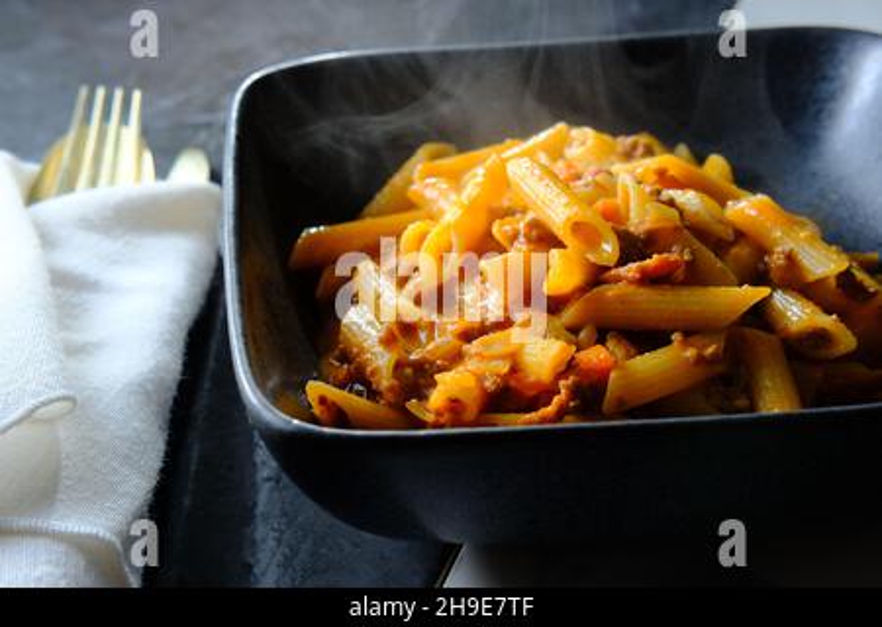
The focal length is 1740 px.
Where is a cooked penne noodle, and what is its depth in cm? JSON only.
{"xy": [661, 308], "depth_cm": 39.9}
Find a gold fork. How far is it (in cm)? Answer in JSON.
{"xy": [97, 147], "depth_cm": 52.0}
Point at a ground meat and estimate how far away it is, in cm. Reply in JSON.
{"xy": [649, 269], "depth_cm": 40.0}
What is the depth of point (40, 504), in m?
0.39
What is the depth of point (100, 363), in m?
0.43
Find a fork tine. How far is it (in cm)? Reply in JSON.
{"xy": [71, 145], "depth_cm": 52.0}
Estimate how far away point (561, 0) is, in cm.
64.3
